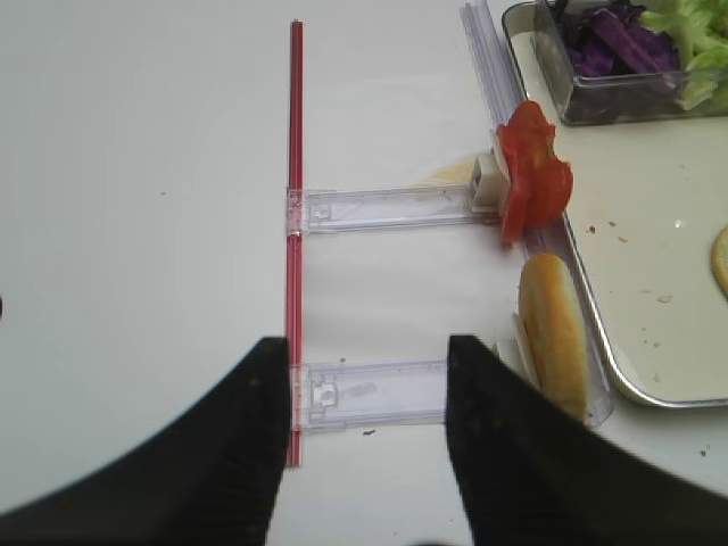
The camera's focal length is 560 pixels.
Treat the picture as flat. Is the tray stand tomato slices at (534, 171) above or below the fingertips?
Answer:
Above.
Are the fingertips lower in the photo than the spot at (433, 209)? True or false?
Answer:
True.
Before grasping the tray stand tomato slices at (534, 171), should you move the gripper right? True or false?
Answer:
true
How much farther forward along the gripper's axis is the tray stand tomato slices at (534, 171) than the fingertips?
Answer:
Approximately 25.5 centimetres.
